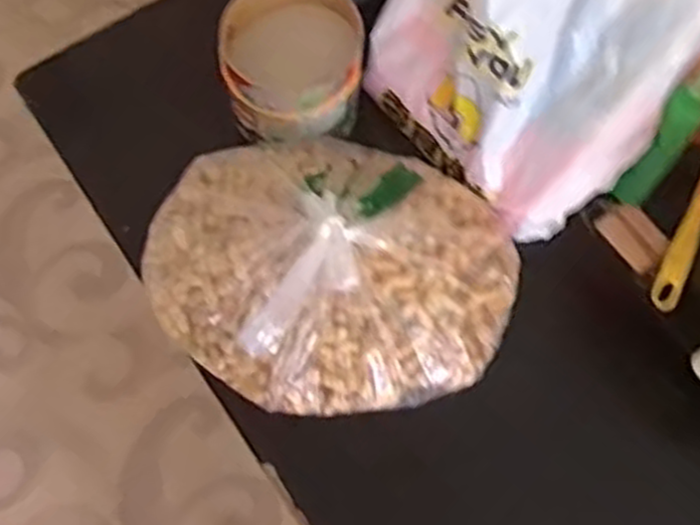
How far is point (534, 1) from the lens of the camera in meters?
0.733

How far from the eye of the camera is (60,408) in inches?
58.40

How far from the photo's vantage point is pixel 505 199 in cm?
84.2

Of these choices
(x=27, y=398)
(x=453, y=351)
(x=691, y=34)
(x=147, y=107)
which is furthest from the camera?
(x=27, y=398)

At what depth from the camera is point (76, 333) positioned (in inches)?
60.93

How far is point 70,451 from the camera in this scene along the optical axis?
145.6 centimetres

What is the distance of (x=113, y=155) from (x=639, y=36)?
649 mm

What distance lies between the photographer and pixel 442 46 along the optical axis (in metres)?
0.842

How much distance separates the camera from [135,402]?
4.887 feet

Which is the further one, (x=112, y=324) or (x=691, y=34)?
(x=112, y=324)

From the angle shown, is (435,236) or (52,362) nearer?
(435,236)

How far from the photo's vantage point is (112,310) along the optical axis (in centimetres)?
155.9

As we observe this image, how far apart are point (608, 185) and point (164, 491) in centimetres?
97.7

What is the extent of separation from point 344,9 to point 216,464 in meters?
0.870

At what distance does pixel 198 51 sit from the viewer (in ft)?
3.351

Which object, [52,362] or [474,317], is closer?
[474,317]

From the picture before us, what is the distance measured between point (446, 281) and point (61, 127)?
534 millimetres

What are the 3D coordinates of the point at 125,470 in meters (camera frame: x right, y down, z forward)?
(-0.418, 0.387, 1.440)

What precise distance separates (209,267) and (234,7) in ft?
0.896

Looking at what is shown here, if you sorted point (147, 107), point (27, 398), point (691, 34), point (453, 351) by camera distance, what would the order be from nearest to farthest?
point (691, 34), point (453, 351), point (147, 107), point (27, 398)

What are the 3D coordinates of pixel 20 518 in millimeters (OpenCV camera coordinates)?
(-600, 467, 1392)

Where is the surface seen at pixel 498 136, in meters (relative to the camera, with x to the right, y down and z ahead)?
(0.148, -0.126, 0.815)

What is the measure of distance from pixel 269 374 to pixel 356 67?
0.326 m
